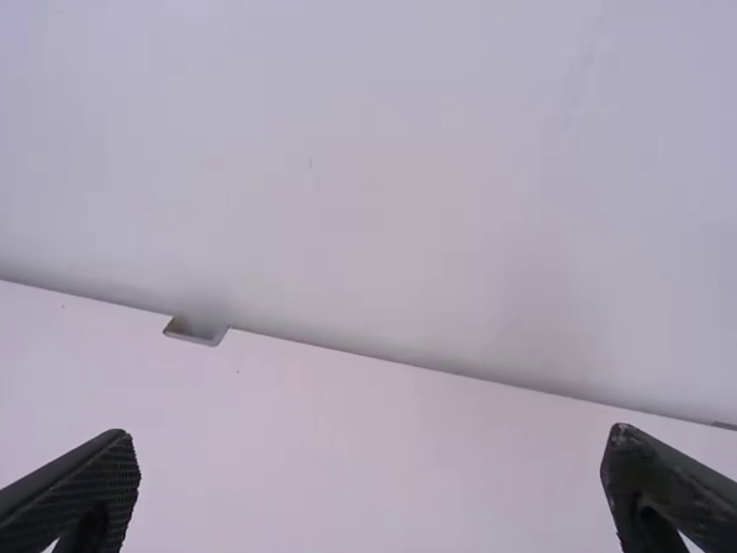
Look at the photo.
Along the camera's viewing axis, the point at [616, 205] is 41.2 cm out.
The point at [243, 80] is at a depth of 40.5 cm.
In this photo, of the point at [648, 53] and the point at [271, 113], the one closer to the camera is the point at [648, 53].
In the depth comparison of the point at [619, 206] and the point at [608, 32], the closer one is the point at [608, 32].
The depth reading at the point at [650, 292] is 45.2 cm.
